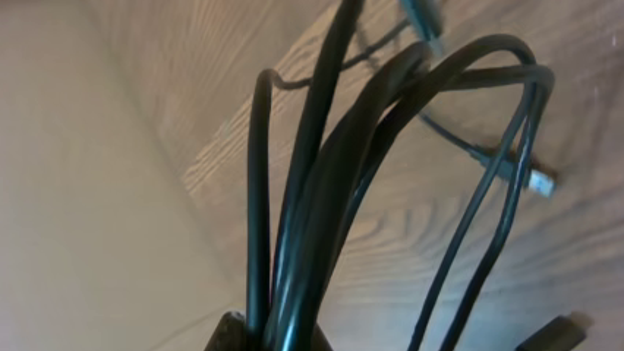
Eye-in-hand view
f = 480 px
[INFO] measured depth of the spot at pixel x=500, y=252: 31.1 cm
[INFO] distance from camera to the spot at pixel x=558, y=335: 30.3 cm
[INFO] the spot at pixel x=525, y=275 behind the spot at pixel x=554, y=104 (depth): 6.2 cm
